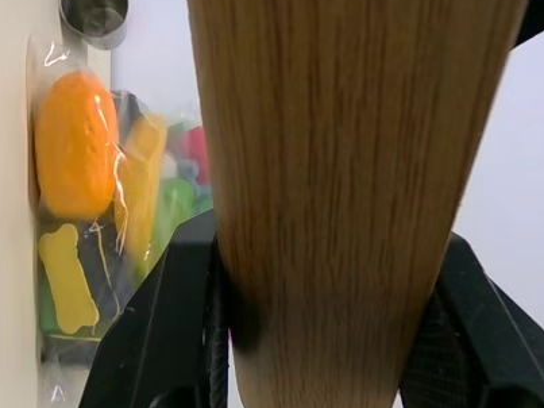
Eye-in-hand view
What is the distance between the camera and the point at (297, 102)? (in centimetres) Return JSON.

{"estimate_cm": 5.4}

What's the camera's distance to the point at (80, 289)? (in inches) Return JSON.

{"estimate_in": 12.7}

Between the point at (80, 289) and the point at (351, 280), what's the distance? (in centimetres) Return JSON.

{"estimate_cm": 28.7}

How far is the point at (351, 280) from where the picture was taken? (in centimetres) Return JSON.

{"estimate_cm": 6.8}

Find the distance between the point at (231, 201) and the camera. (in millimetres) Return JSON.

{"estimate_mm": 63}

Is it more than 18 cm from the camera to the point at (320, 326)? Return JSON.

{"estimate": false}

